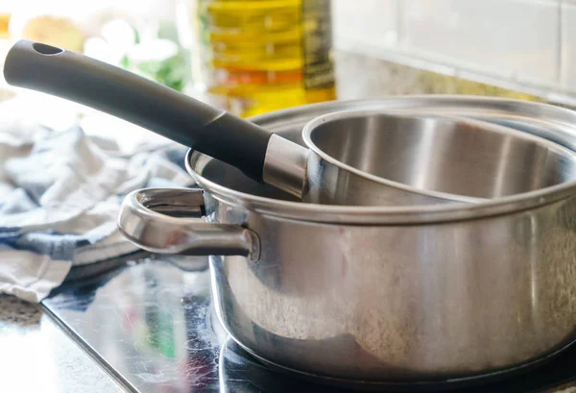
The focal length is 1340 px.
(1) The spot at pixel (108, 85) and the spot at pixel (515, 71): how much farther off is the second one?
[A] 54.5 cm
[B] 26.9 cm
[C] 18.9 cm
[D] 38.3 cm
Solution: B
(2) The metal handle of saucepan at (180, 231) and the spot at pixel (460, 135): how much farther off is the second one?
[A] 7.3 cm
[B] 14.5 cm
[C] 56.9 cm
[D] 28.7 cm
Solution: B
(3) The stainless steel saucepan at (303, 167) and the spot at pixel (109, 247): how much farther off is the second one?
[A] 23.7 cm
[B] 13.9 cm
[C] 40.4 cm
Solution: B
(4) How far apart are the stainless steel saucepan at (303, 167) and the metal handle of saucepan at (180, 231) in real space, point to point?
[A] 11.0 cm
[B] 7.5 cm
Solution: A
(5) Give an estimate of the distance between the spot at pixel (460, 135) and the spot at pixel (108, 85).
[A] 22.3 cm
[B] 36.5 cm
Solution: A
